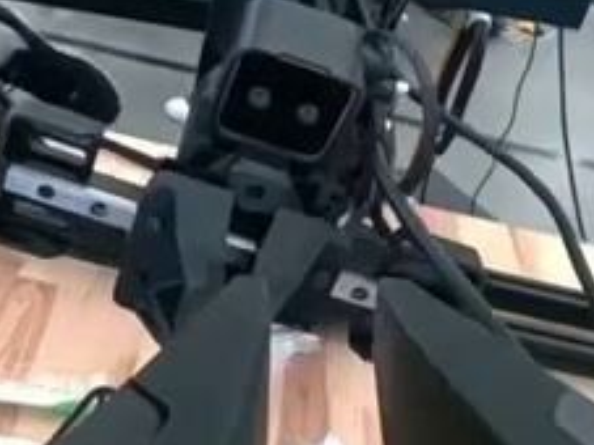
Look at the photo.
nearest pick (the point at (535, 393), the point at (103, 284)): The point at (535, 393)
nearest pick (the point at (304, 208), the point at (111, 276)): The point at (304, 208)
nearest pick (the point at (168, 48), the point at (385, 260)): The point at (385, 260)
direct distance the point at (385, 260)–the point at (535, 393): 25 centimeters
